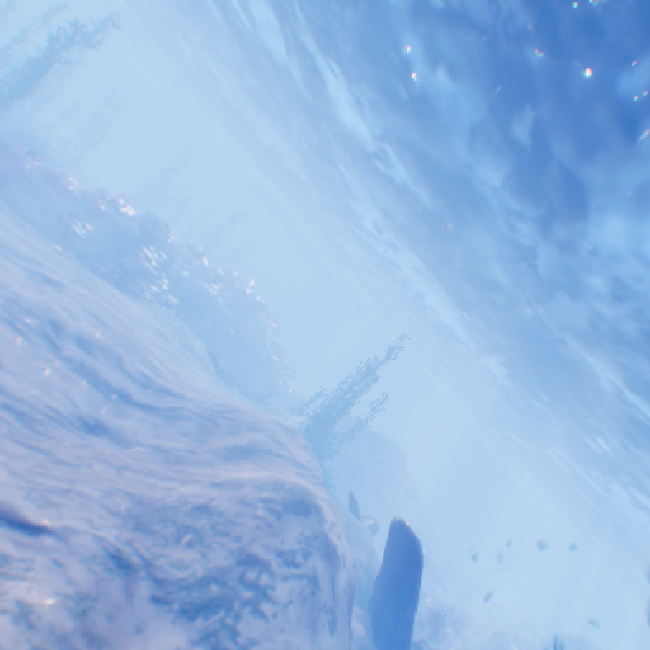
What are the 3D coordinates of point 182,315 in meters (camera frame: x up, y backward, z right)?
(0.29, -28.73, -7.35)

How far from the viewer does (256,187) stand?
229ft

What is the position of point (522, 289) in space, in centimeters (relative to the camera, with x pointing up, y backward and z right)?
(132, -2045, 785)

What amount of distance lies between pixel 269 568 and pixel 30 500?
334 cm

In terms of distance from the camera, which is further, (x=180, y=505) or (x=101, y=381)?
(x=101, y=381)

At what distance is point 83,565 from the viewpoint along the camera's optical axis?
626 centimetres

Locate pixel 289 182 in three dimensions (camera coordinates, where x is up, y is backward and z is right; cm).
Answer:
(1187, -4699, -277)

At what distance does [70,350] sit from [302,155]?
2555 cm

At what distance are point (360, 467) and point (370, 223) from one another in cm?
1568

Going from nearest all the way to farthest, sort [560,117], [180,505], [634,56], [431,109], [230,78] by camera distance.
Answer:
[180,505], [634,56], [560,117], [431,109], [230,78]

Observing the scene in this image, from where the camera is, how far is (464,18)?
12.4 m

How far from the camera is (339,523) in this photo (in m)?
10.1

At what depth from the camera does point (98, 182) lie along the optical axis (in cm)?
5476

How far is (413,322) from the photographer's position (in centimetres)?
4627

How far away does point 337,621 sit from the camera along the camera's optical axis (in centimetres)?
845

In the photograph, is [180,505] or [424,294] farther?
[424,294]

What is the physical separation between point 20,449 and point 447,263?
2120cm

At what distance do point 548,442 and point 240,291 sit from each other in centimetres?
2401

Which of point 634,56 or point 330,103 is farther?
point 330,103

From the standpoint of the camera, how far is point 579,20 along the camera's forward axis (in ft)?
31.8

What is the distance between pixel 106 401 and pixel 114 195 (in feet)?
59.8

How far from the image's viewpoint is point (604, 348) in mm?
17889

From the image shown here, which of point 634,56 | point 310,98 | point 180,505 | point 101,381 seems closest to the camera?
point 180,505
